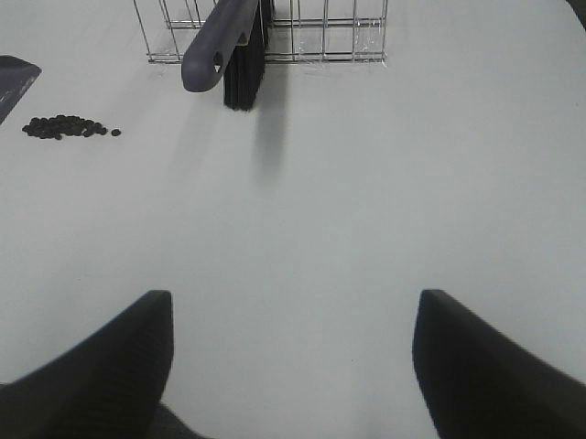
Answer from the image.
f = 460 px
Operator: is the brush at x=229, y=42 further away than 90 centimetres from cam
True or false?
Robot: false
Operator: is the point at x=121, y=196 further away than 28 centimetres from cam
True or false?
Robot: true
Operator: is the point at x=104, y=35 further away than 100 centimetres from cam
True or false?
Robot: false
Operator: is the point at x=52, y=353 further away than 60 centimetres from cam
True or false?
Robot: false
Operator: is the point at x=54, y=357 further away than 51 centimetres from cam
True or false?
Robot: false
